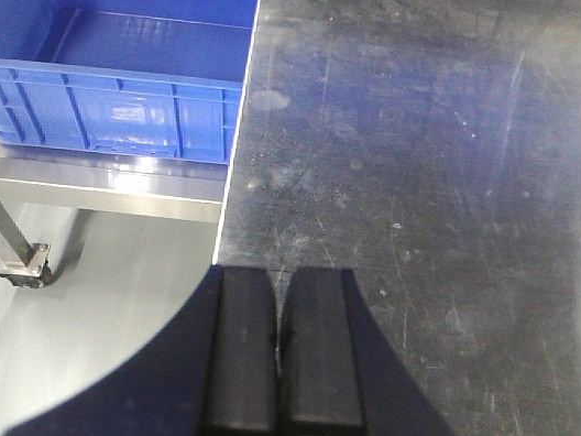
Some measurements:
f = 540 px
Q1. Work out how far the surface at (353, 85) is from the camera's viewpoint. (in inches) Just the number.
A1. 13.6

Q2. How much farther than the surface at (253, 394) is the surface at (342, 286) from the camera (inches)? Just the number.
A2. 1.1

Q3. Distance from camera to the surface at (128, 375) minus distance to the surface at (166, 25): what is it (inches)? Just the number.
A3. -34.2

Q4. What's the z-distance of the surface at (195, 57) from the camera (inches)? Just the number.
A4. 35.9

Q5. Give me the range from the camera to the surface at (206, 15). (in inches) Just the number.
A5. 37.2

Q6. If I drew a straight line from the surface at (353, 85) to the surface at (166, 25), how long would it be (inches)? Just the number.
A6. 27.8

